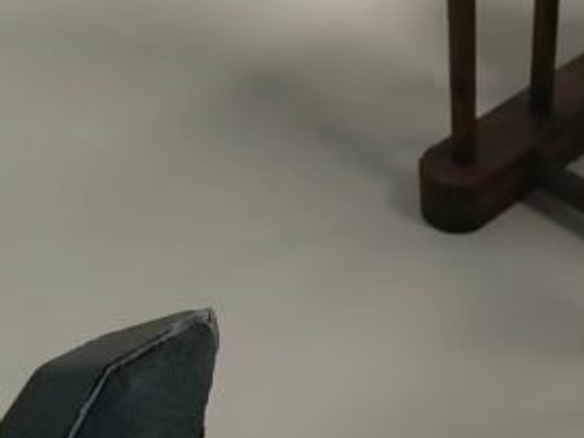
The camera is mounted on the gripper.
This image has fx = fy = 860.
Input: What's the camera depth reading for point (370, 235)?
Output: 0.256 metres
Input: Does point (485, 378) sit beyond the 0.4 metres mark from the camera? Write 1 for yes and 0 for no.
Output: 0
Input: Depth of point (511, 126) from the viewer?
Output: 0.261 metres
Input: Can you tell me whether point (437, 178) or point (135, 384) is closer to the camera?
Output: Point (135, 384)
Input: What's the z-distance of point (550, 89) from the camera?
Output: 0.264 metres
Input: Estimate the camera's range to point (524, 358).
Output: 0.210 metres
